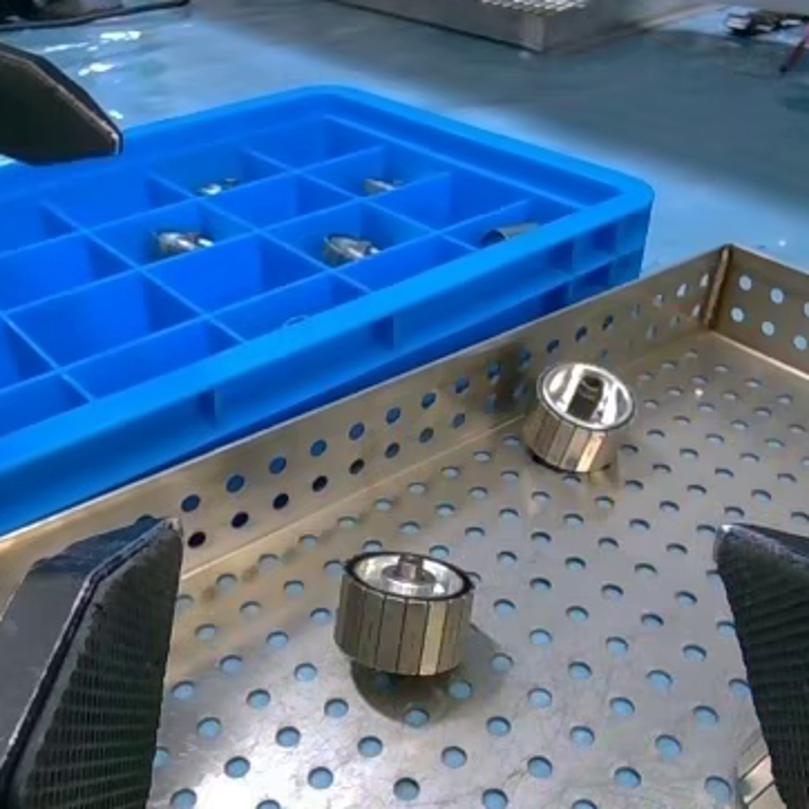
How broad is the metal roller at (x=405, y=604), in millimetres? Answer in a sentence.
=> Width-wise, the metal roller at (x=405, y=604) comes in at 32 millimeters.
What distance is the metal roller at (x=405, y=604) from the camera at, in millimetres? Answer in a sentence.
=> By my estimate, the metal roller at (x=405, y=604) is 214 millimeters from the camera.
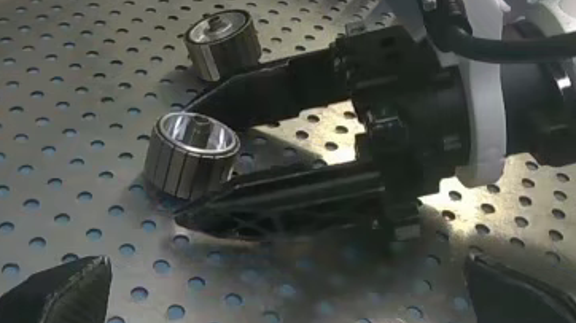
What distance is the metal roller at (x=193, y=151) from the camera at, in millimetres? Answer in a sentence.
=> By my estimate, the metal roller at (x=193, y=151) is 234 millimeters from the camera.
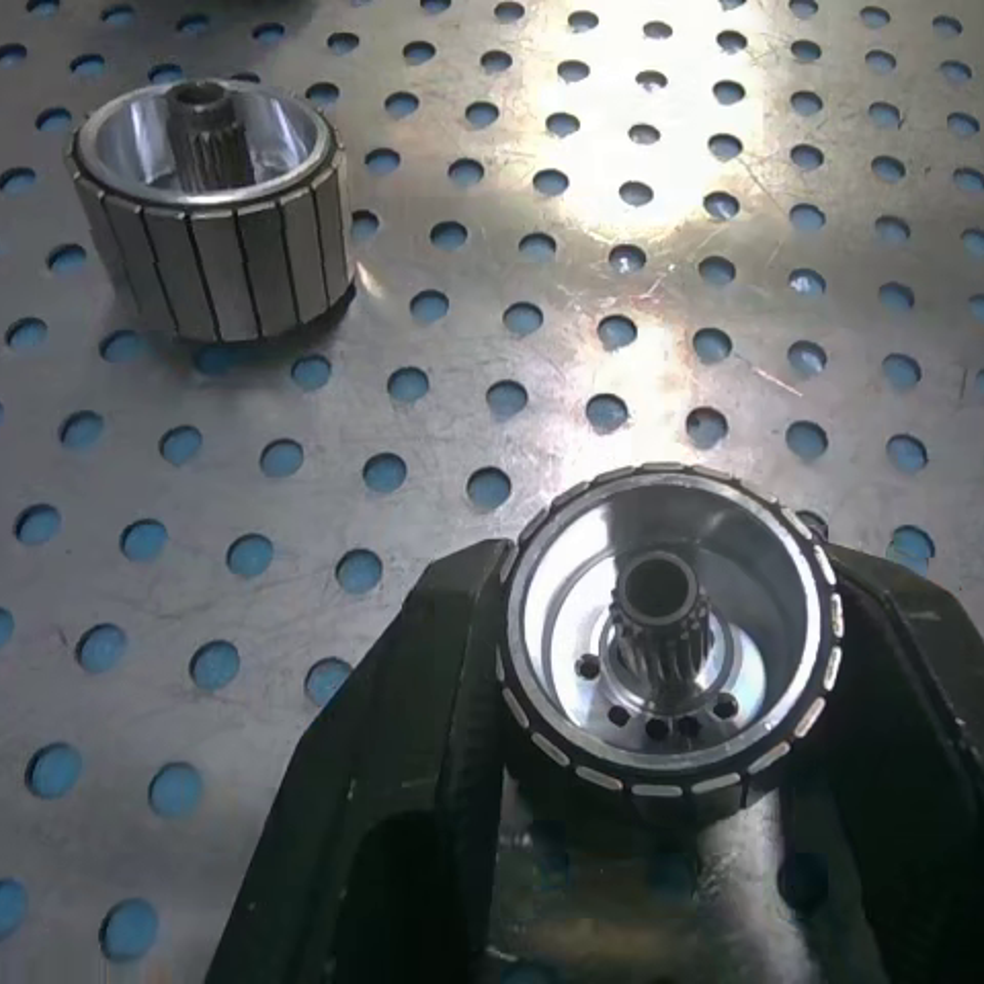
What distance is the metal roller at (x=208, y=183) from the camera at, in millimetres? Answer in a sentence.
=> By my estimate, the metal roller at (x=208, y=183) is 110 millimeters from the camera.
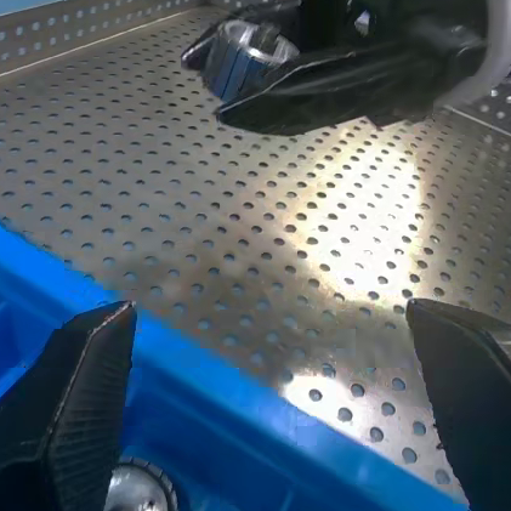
What distance is the metal roller at (x=248, y=51) from the camera at, in millimetres? Answer in a sentence.
=> By my estimate, the metal roller at (x=248, y=51) is 166 millimeters from the camera.
